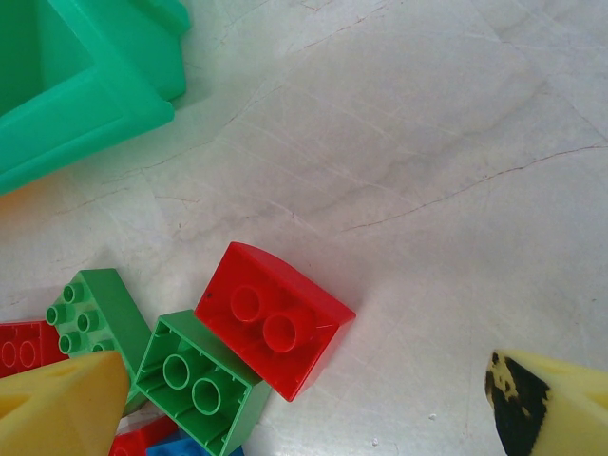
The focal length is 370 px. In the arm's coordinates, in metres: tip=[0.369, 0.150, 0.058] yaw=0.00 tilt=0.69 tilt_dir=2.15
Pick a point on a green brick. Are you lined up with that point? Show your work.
Green brick: pixel (191, 374)
Where the gripper would land if lowered straight down: (356, 338)
Gap right in the picture: about -0.058 m
Gap up in the picture: about -0.014 m
Picture right, in the arm's axes = (cos(yaw), sin(yaw)) = (cos(0.00), sin(0.00)) = (1.000, 0.000)
Picture up, in the arm's axes = (-sin(yaw), cos(yaw)) = (0.000, 1.000)
Move = gap right * picture right + gap up * picture up = -0.058 * (1.000, 0.000) + (-0.014) * (0.000, 1.000) = (-0.058, -0.014) m
Goal = tip + move = (0.369, 0.150) + (-0.058, -0.014) = (0.311, 0.136) m
Length of the move = sqrt((-0.058)^2 + (-0.014)^2) = 0.060 m
Lined up (within 0.02 m)? 0.060 >= 0.02, so no
